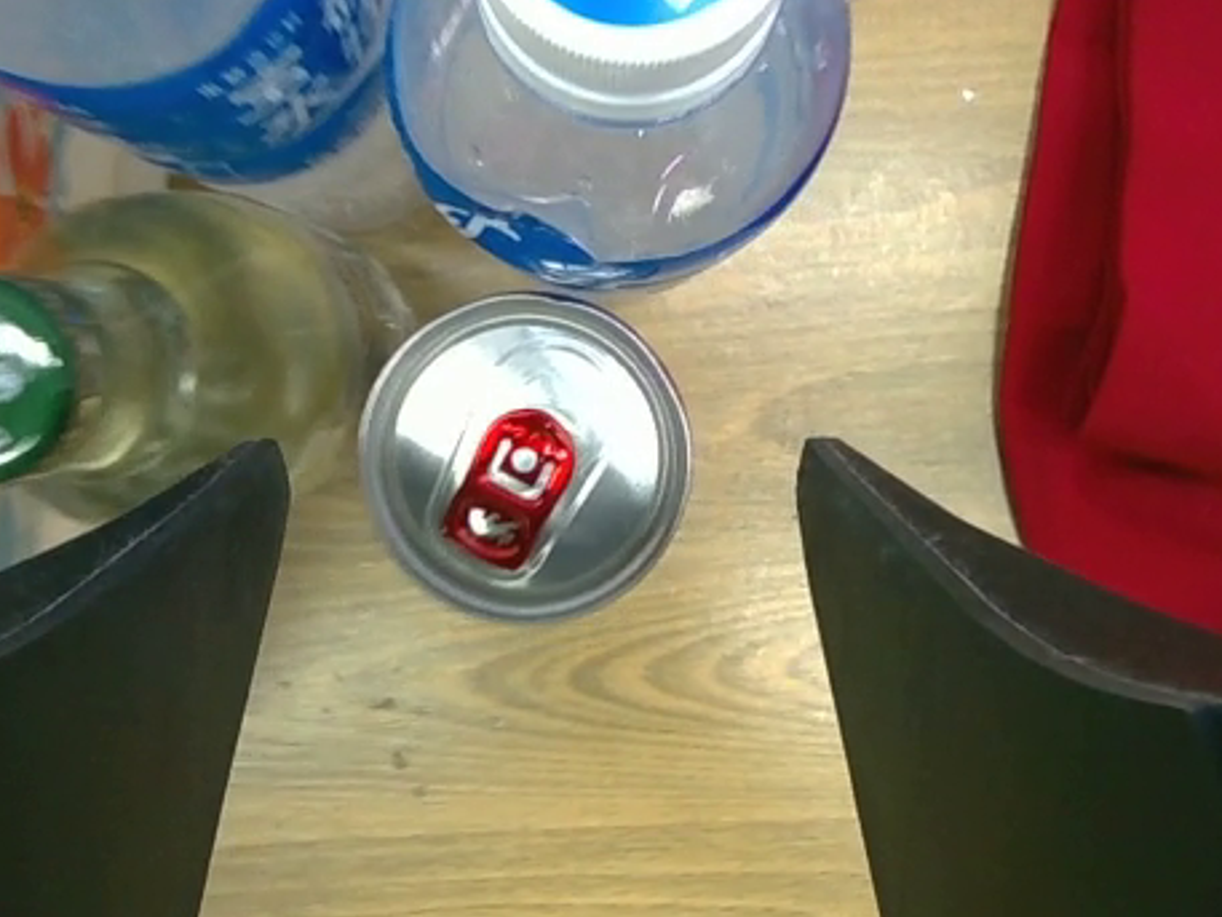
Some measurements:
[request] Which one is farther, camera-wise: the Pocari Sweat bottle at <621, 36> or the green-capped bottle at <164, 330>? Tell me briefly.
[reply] The green-capped bottle is further.
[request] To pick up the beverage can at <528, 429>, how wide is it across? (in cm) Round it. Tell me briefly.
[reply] Around 5 cm, I'd say.
